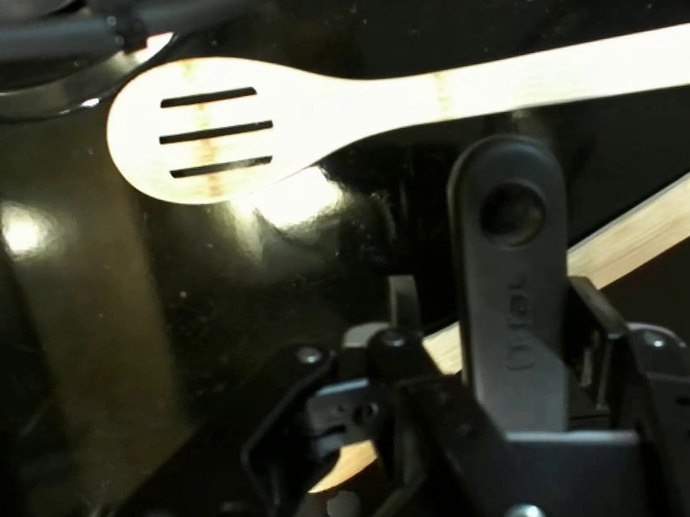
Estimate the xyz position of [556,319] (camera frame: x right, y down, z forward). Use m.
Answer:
(0.063, 0.018, 0.162)

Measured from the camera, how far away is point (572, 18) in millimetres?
239

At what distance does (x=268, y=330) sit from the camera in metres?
0.267

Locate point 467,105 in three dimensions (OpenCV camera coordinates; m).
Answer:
(0.053, -0.066, 0.239)

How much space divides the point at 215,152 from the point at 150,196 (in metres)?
0.033

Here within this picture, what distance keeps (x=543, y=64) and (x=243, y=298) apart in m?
0.168

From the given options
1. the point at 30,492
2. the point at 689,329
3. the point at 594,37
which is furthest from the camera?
the point at 30,492

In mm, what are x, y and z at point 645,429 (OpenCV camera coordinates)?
(51, 29, 92)

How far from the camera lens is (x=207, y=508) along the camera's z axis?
81 millimetres

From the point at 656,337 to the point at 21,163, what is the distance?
25.8cm

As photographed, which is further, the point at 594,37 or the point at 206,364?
the point at 206,364

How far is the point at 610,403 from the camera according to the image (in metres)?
0.131

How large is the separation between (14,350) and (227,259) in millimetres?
108

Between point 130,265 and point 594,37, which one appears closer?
point 594,37

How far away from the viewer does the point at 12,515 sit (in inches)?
11.28

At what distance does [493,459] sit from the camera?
0.079 m

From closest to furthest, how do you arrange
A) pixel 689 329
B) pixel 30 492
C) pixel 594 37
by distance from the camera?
1. pixel 594 37
2. pixel 689 329
3. pixel 30 492

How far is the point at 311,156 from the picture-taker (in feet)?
0.803

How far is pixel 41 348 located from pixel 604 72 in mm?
281

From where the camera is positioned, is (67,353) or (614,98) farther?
(67,353)

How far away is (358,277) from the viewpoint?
0.858 feet

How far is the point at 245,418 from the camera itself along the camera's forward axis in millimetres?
100

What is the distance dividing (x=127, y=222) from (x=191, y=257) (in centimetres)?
3.2
